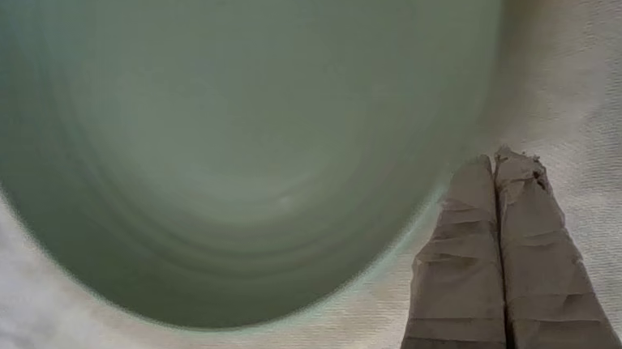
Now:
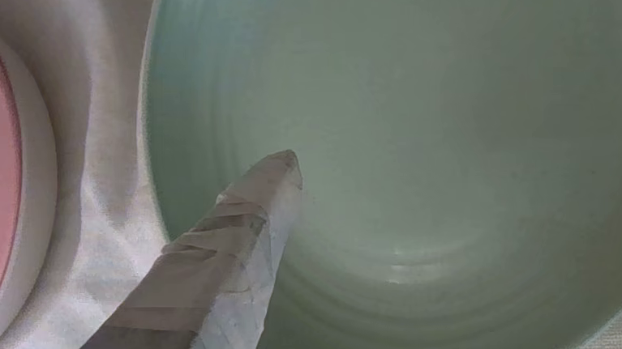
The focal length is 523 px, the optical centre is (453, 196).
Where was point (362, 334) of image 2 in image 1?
[192, 260]
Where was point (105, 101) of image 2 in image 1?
out of view
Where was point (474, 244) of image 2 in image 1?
[287, 175]
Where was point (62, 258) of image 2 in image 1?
out of view
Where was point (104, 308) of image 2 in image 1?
out of view
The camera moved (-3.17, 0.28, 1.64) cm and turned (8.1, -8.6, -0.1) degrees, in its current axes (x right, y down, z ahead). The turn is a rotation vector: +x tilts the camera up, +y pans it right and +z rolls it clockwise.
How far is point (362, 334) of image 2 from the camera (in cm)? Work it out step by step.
In image 1: (192, 260)
Lens distortion: small
Without the rotation = (192, 260) rotated by (-8.1, 8.6, 0.1) degrees = (278, 330)
Parallax in x = 278 − 362 = -84 px
Pixels from centre = 278 − 453 = -175 px
Depth = (focal length × move right − pixels from centre × move ahead) ÷ parallax = (523 × (-3.17) − (-175) × 1.64) ÷ (-84) = (-1657.91 − (-287)) ÷ (-84) = -1370.91 ÷ (-84) = 16.3 cm
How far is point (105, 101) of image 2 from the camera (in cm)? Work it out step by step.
In image 1: out of view, so can't triangulate
Depth ≈ 22.8 cm
